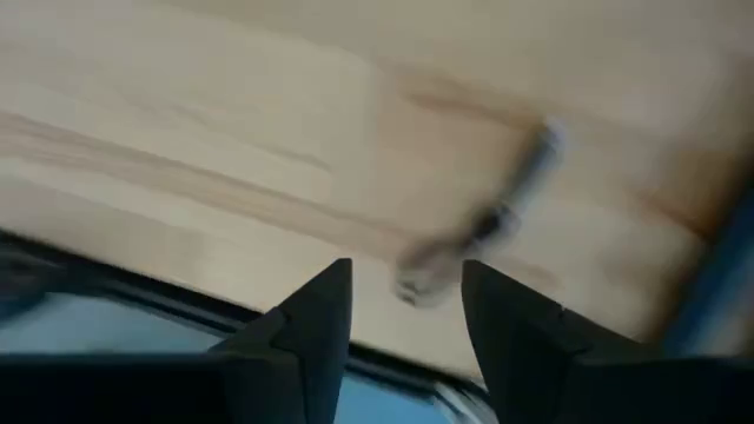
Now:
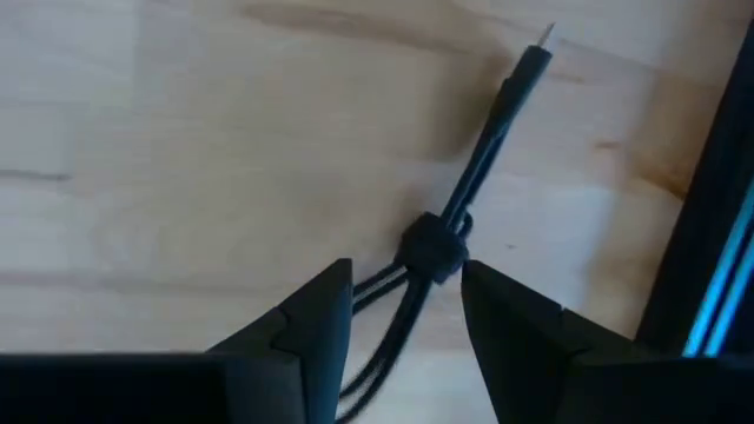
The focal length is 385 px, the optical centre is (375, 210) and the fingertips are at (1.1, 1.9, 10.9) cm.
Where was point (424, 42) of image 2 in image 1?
[503, 123]
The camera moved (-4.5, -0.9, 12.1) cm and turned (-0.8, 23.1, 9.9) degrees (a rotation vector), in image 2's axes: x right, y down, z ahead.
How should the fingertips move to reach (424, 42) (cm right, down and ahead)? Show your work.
In image 1: (503, 123)
Lens distortion: small
With the camera's turn undone = (503, 123) rotated by (0.8, -23.1, -9.9) degrees = (328, 114)
Disparity in x = 328 - 424 = -96 px
Pixels from centre = 328 - 375 = -47 px
Depth = (focal length * move right - pixels from centre * move ahead) / disparity = (385 * (-4.5) - (-47) * 12.1) / (-96) = (-1732.5 - (-568.7)) / (-96) = -1163.8 / (-96) = 12.1 cm
Right of the camera = (x - centre x) * depth / focal length = (424 - 375) * 12.1 / 385 = 1.5 cm
Down from the camera = (y - centre y) * depth / focal length = (42 - 210) * 12.1 / 385 = -5.3 cm
Offset = (right, down, depth) - fingertips = (1.5, -5.3, 12.1) - (1.1, 1.9, 10.9) = (0.4, -7.2, 1.2) cm
If I closed now, would that point be between the fingertips? no
